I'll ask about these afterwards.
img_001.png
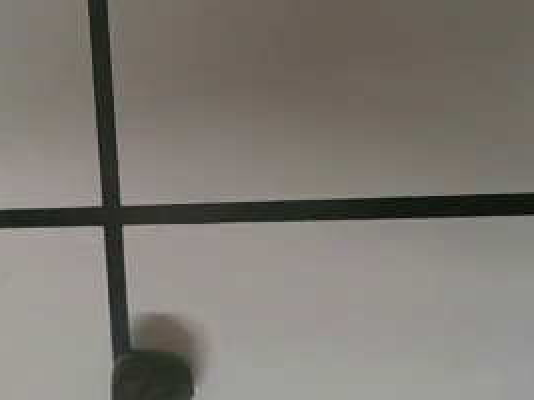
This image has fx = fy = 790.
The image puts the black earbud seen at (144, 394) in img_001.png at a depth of 15.4 centimetres.
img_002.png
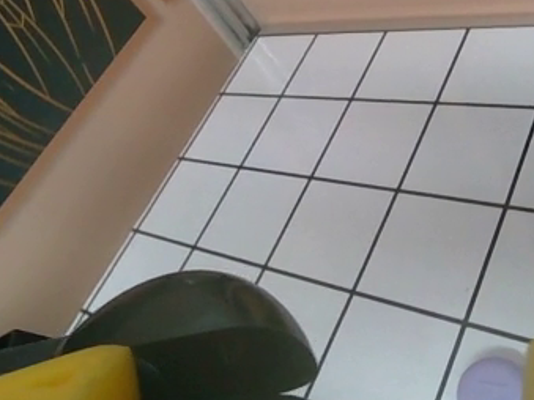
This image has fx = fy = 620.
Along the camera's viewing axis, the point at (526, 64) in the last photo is 54.6 centimetres out.
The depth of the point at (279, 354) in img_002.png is 9.8 centimetres.
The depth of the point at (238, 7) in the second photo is 83.6 centimetres.
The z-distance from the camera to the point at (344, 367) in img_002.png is 48.3 centimetres.
